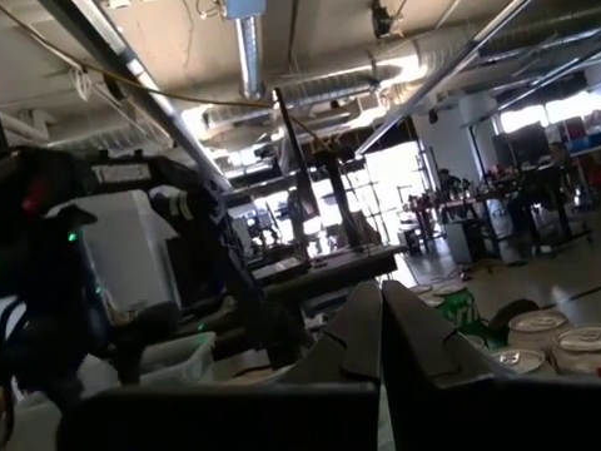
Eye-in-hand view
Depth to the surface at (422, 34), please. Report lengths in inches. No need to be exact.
169 inches

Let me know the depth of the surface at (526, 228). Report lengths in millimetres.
4150 millimetres

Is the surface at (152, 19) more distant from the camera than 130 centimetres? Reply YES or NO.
YES

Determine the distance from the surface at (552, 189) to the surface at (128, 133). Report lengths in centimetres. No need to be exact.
426 centimetres

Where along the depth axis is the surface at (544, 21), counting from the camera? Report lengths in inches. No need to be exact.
172 inches

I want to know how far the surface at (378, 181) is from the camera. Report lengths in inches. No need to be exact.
196 inches

